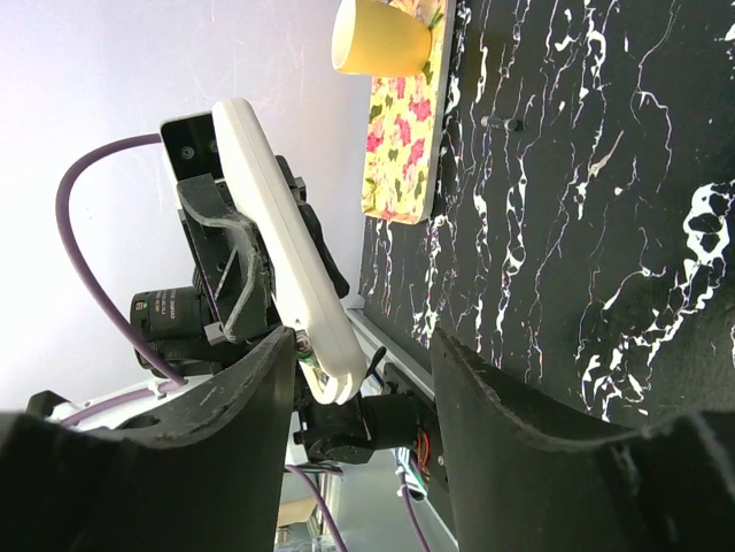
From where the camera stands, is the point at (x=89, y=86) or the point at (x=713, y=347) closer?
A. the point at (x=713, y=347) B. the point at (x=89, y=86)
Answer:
A
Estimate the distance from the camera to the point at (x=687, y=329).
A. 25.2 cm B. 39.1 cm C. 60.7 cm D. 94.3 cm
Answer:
A
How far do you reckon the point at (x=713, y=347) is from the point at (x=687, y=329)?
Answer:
1.6 cm.
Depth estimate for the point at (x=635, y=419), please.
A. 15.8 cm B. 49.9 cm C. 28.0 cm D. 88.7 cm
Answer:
C
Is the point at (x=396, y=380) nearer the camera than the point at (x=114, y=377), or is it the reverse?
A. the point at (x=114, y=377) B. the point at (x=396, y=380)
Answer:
B
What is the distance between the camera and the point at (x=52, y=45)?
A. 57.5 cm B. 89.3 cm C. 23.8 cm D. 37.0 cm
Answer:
A
